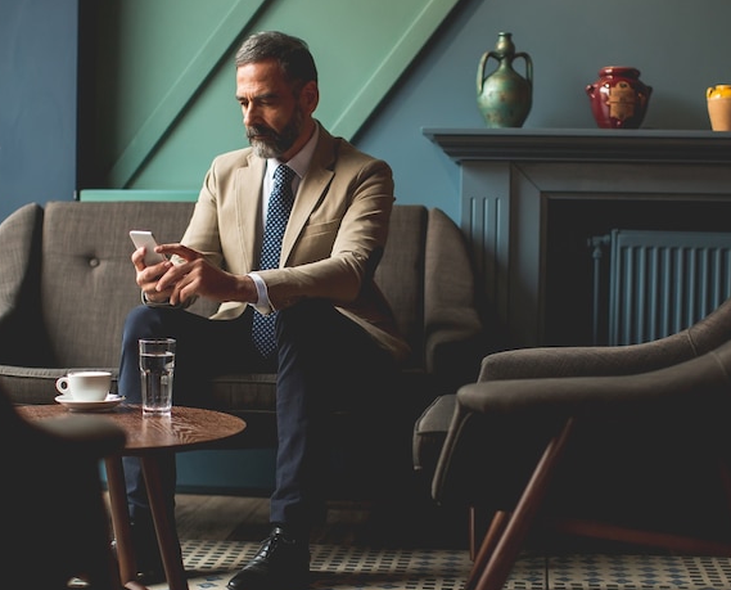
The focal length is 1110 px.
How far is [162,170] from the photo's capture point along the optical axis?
11.4 ft

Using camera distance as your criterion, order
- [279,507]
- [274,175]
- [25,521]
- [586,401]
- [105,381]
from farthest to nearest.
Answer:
[274,175] > [279,507] > [105,381] > [586,401] > [25,521]

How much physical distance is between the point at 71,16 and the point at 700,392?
2.45m

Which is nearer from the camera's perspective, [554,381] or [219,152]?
[554,381]

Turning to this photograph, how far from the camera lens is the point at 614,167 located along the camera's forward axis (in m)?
3.19

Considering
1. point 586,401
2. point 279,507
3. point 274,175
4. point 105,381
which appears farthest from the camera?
point 274,175

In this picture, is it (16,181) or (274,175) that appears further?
(16,181)

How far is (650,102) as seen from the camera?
3290mm

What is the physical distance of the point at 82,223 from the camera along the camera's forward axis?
10.5ft

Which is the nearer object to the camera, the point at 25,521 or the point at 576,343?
the point at 25,521

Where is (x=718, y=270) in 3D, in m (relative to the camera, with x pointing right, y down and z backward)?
(1.04, -0.07, -3.25)

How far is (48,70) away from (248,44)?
90cm

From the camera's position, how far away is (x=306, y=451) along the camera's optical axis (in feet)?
7.80

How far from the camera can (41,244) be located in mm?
3229

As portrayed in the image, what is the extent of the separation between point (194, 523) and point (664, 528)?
1.57m

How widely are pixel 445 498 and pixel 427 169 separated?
68.3 inches

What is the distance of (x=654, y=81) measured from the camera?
329cm

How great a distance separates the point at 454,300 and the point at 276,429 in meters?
0.67

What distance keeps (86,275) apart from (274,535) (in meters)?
1.16

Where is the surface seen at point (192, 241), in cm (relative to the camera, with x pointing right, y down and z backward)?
(-45, -14, -286)

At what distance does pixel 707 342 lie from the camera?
7.08ft

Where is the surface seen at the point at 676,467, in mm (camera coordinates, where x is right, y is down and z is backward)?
(479, 265, -1707)

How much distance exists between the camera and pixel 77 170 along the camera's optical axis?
3403mm
